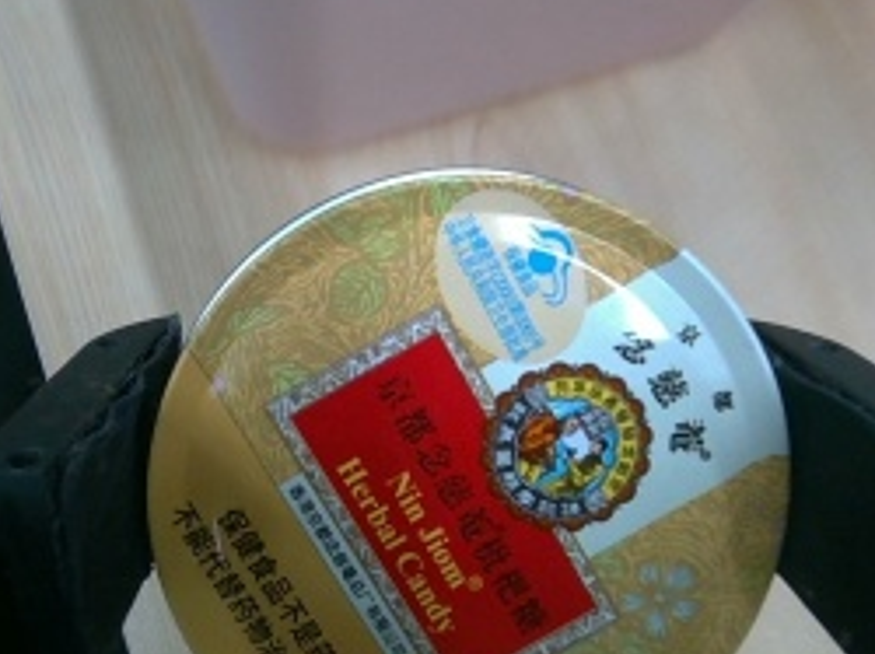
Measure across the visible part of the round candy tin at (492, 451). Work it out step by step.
Real size ≈ 6.5 cm
Edges: (155, 455), (785, 448)
Size in the image = √((785 - 155)² + (455 - 448)²) = 630 px
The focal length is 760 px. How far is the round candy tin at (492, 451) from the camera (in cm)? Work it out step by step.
Distance from the camera = focal length × real size / size in the image = 760 × 6.5 / 630 = 7.8 cm
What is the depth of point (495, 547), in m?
0.078
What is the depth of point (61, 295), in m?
0.203
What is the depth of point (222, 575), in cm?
7.8
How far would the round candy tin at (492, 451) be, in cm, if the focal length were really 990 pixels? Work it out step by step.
Distance from the camera = focal length × real size / size in the image = 990 × 6.5 / 630 = 10.2 cm
